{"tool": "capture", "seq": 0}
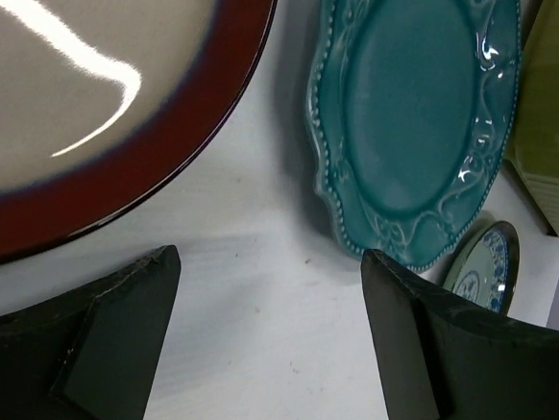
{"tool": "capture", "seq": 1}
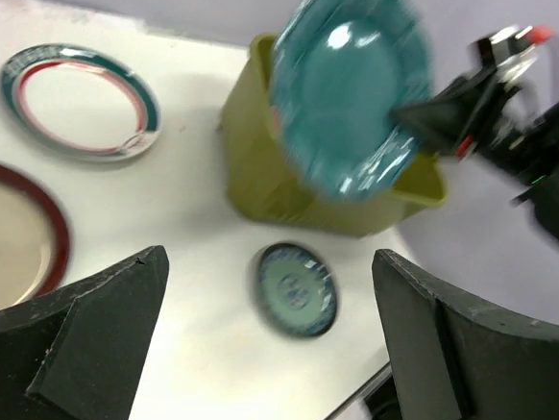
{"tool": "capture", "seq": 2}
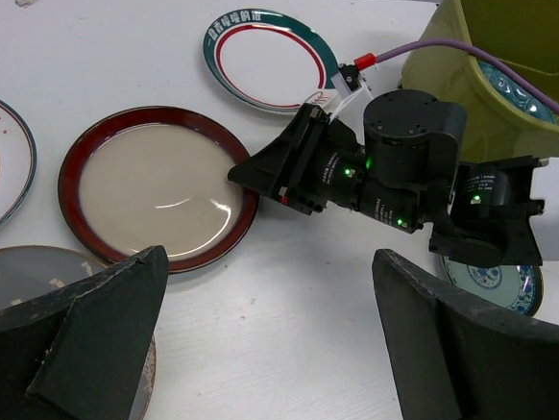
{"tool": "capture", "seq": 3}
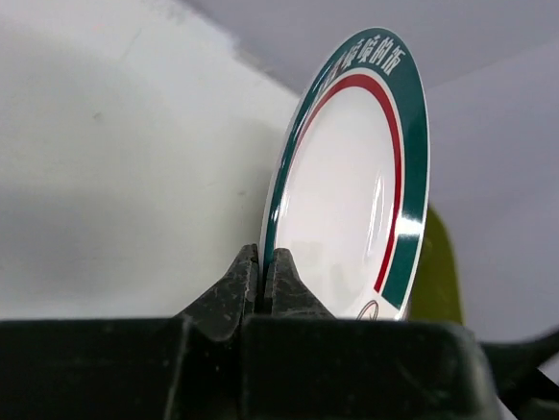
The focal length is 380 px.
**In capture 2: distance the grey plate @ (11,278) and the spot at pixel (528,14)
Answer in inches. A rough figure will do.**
29 inches

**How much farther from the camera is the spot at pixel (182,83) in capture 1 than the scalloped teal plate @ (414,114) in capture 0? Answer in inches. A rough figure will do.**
17 inches

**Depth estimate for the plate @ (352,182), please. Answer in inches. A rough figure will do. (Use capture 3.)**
9 inches

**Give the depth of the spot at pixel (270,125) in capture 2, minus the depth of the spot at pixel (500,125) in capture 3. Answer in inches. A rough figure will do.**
-9 inches

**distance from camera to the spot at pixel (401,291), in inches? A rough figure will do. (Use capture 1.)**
4 inches

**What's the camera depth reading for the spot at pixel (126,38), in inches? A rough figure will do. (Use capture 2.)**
20 inches

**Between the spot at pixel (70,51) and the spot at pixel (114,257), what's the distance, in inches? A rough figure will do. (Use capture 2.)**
11 inches

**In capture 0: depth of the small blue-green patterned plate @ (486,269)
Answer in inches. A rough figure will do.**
14 inches

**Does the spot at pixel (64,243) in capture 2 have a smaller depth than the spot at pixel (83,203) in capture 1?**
yes

